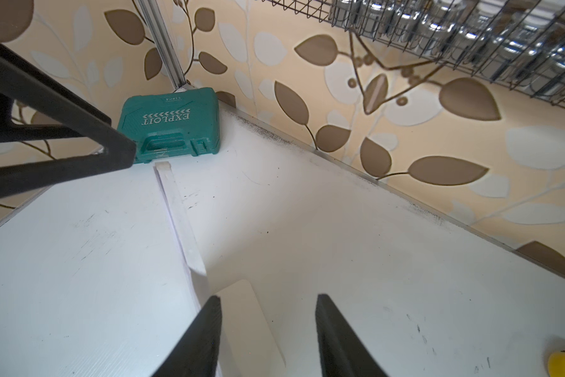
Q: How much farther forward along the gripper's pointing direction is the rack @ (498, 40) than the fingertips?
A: 108 millimeters.
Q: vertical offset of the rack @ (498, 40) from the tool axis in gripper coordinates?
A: You'd move 106 millimeters up.
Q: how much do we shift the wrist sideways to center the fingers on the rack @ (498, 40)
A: Estimate: 156 millimeters to the right.
